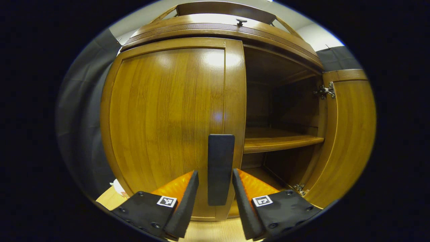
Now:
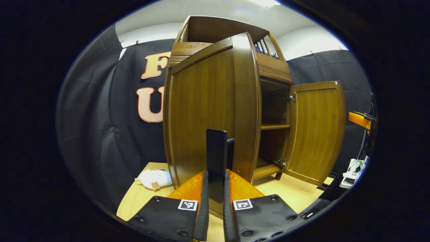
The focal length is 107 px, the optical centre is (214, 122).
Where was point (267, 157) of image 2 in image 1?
[280, 179]
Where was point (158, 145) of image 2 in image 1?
hidden
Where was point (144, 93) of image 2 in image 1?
hidden
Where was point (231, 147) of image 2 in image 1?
moved
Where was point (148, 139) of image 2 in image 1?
hidden
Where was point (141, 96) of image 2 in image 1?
hidden
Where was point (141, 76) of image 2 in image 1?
hidden
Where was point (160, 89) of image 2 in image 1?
hidden
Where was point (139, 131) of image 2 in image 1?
hidden
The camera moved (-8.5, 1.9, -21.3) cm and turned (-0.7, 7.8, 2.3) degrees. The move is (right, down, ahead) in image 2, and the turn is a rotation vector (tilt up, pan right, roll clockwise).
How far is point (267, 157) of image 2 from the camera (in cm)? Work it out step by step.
Match in image 1: (280, 179)
Lens distortion: too large to triangulate
Estimated depth ≈ 61.8 cm
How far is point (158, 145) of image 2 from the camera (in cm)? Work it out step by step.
Match in image 1: hidden, so can't triangulate
Estimated depth ≈ 82.9 cm
